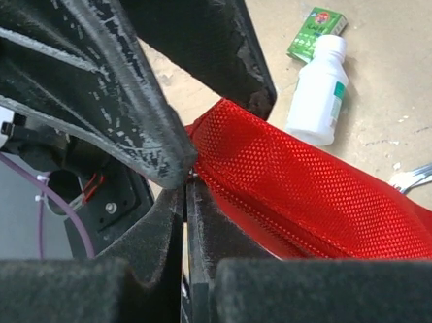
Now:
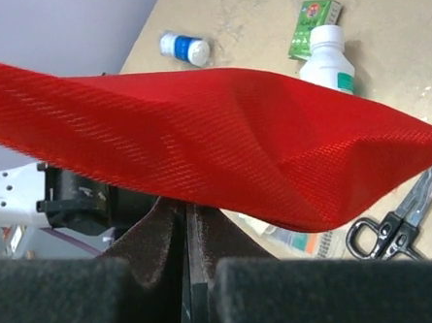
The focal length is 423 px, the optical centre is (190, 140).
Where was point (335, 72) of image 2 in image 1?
[334, 80]
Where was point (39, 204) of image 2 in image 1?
[5, 125]
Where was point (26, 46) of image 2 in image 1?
out of view
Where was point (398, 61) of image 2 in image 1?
[386, 87]
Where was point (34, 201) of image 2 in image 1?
[0, 120]
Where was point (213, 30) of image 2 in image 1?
hidden
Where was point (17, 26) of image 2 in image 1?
out of view
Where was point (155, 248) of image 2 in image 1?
on the gripper
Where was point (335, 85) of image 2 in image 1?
[331, 92]
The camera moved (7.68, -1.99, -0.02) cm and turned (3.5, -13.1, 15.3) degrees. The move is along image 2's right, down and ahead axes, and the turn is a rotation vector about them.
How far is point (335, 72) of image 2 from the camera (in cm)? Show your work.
In image 1: (334, 80)
Lens distortion: small
Without the rotation = (334, 80) rotated by (-3.5, 13.1, -15.3) degrees = (429, 48)
Shift in x = 429 - 335 = 94 px
Pixels from centre = 429 - 190 = 239 px
Depth = (focal length * move right - pixels from centre * move ahead) / shift = (423 * 7.68 - 239 * (-0.02)) / 94 = (3248.64 - (-4.78)) / 94 = 3253.42 / 94 = 34.6 cm
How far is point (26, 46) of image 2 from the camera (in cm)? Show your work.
In image 1: out of view, so can't triangulate
Depth: about 66.6 cm
